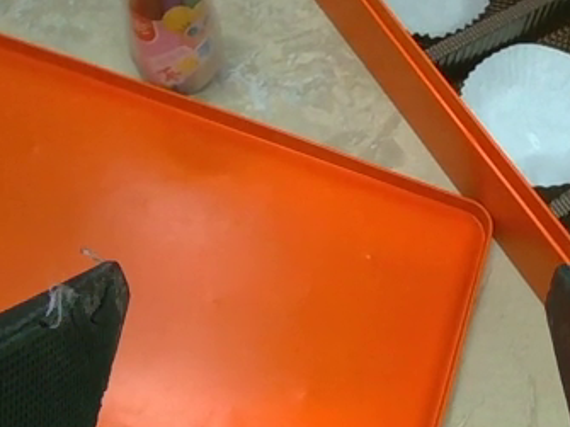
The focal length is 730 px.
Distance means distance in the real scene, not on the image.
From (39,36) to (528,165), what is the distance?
283mm

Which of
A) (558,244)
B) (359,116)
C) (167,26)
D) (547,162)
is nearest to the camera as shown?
(558,244)

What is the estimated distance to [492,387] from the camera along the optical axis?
0.355m

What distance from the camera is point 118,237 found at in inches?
15.05

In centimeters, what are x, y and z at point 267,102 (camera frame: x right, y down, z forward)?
(-0.9, -6.2, 41.4)

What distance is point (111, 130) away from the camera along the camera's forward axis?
0.404 metres

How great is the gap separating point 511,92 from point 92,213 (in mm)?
235

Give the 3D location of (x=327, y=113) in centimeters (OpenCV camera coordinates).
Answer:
(2.5, -5.7, 41.1)

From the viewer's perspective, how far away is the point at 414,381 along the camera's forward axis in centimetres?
35.5

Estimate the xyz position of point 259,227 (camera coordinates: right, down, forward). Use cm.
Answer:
(-1.2, 0.6, 38.4)

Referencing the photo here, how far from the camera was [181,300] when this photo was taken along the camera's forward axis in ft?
1.215

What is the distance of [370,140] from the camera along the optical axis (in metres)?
0.405

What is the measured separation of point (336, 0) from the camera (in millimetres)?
414

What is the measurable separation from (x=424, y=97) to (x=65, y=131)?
19.0 cm

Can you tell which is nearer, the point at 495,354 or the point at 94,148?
the point at 495,354

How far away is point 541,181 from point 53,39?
0.282m

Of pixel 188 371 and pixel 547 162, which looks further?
pixel 547 162

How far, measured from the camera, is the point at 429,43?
0.403 metres

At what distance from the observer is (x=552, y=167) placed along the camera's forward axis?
1.251 ft

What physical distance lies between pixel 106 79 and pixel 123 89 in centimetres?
1.0

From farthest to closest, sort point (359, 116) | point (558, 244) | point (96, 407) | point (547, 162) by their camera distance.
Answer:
1. point (359, 116)
2. point (547, 162)
3. point (558, 244)
4. point (96, 407)

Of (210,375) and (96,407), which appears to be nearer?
(96,407)

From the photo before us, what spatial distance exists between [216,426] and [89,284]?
22.4cm
